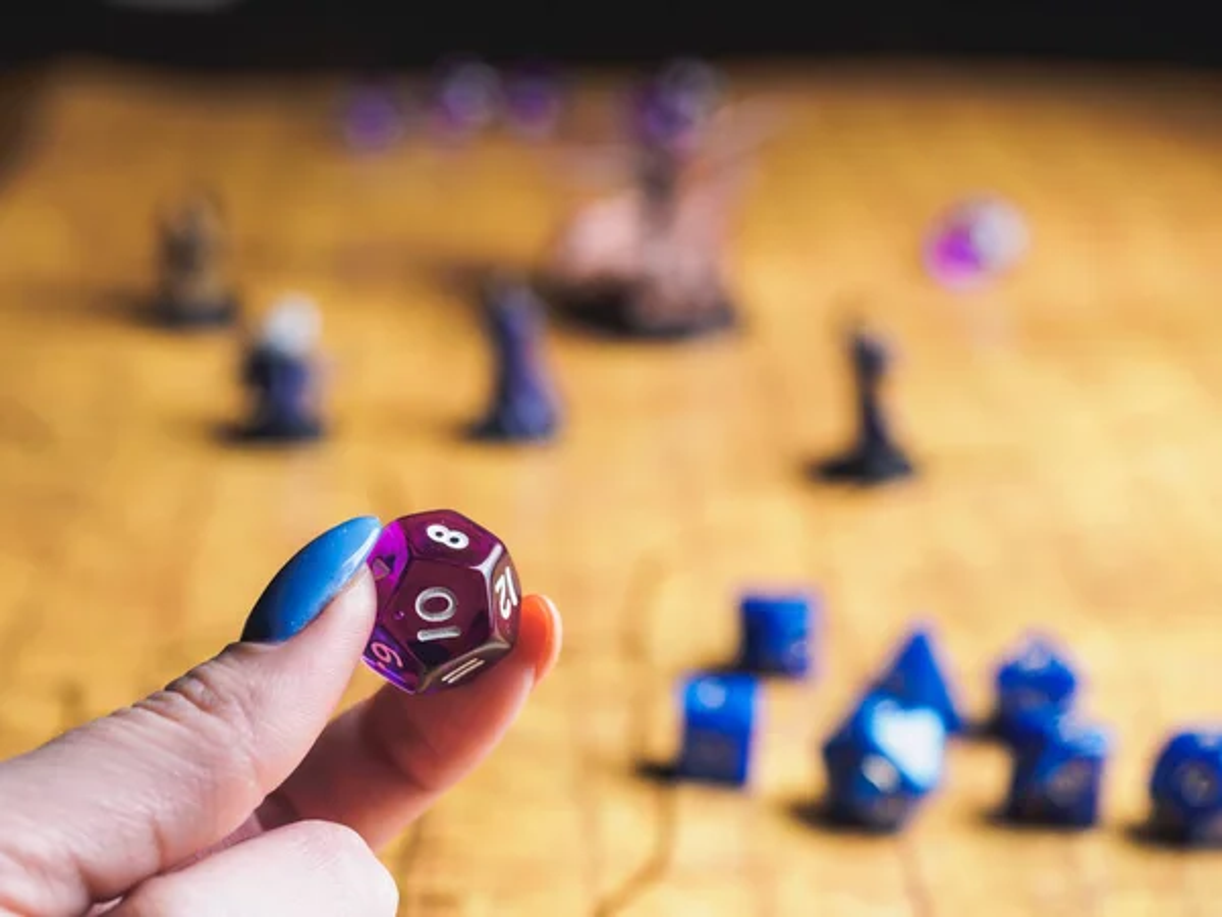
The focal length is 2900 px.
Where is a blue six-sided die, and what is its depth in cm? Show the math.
Position in the image: (717, 728)
Endpoints: (711, 781), (724, 675)
Size in pixels = sqrt((724 - 711)^2 + (781 - 675)^2) = 107 px
Physical size: about 1.6 cm
Depth = focal length * physical size / size in pixels = 2900 * 1.6 / 107 = 43.4 cm
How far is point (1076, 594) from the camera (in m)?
0.505
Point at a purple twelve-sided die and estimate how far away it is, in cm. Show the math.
Position in the image: (440, 602)
Endpoints: (430, 691), (451, 510)
Size in pixels = sqrt((451 - 430)^2 + (691 - 510)^2) = 182 px
Physical size: about 2.2 cm
Depth = focal length * physical size / size in pixels = 2900 * 2.2 / 182 = 35.1 cm
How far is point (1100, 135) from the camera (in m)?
0.814
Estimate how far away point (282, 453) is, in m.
0.559
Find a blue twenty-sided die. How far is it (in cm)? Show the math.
Position in the image: (882, 763)
Endpoints: (844, 820), (921, 708)
Size in pixels = sqrt((921 - 844)^2 + (820 - 708)^2) = 136 px
Physical size: about 2.0 cm
Depth = focal length * physical size / size in pixels = 2900 * 2.0 / 136 = 42.6 cm
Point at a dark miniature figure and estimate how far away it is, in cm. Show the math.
Position in the image: (662, 221)
Endpoints: (609, 333), (719, 96)
Size in pixels = sqrt((719 - 609)^2 + (333 - 96)^2) = 261 px
Physical size: about 5.7 cm
Depth = focal length * physical size / size in pixels = 2900 * 5.7 / 261 = 63.3 cm
